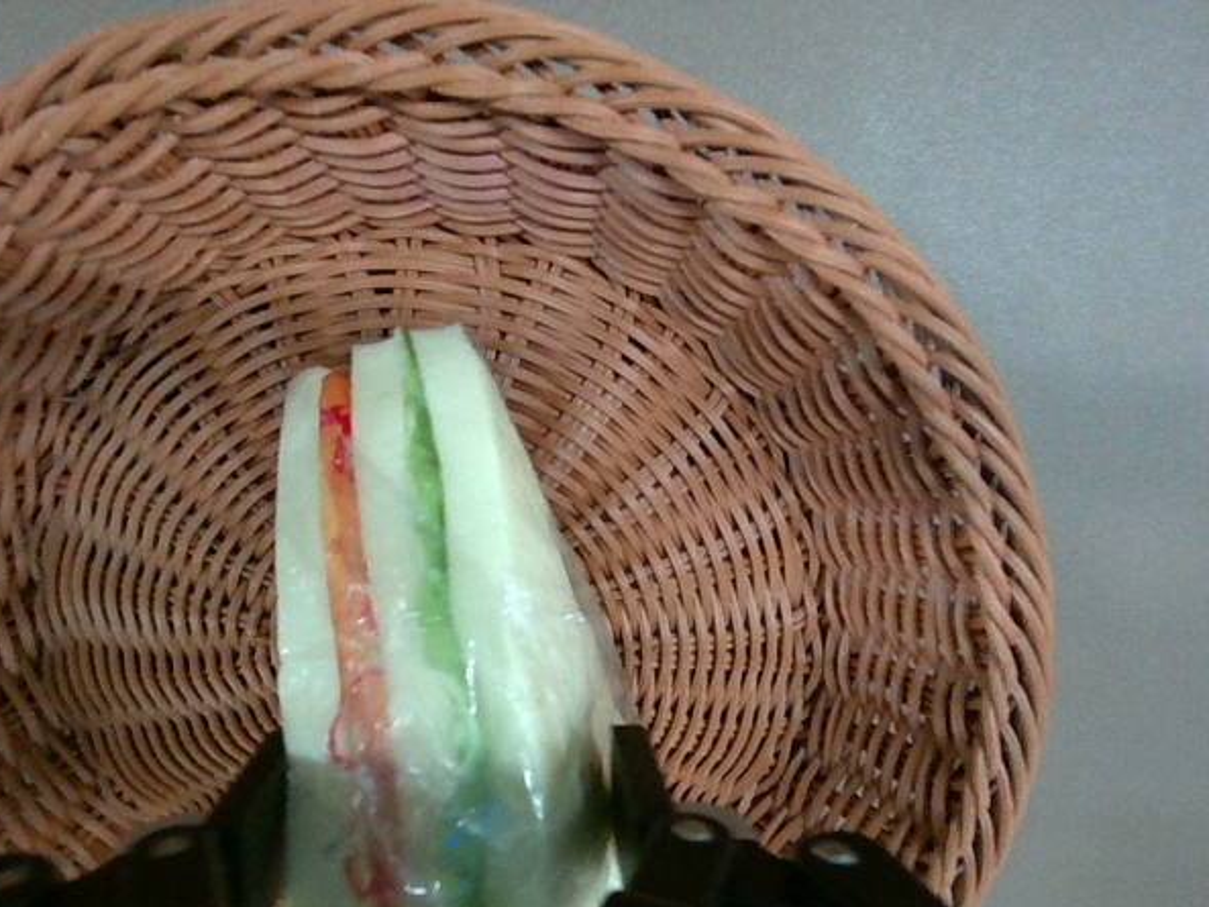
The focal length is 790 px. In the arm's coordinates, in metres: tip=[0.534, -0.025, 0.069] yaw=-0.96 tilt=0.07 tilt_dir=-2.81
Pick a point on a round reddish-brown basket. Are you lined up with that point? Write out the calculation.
Round reddish-brown basket: at (219, 194)
Spot straight below the gripper: (503, 752)
Offset right in the picture ≈ -0.060 m
Offset up in the picture ≈ 0.114 m
Picture right, in the arm's axes = (cos(yaw), sin(yaw)) = (cos(-0.96), sin(-0.96)) = (0.574, -0.819)
Picture up, in the arm's axes = (-sin(yaw), cos(yaw)) = (0.819, 0.574)
Move = offset right × picture right + offset up × picture up = -0.060 × (0.574, -0.819) + 0.114 × (0.819, 0.574) = (0.059, 0.115) m
New position = tip + move = (0.534, -0.025) + (0.059, 0.115) = (0.593, 0.090) m
Distance to move = √(0.059² + 0.115²) = 0.129 m
Lined up (within 0.02 m)? 0.129 ≥ 0.02, so no
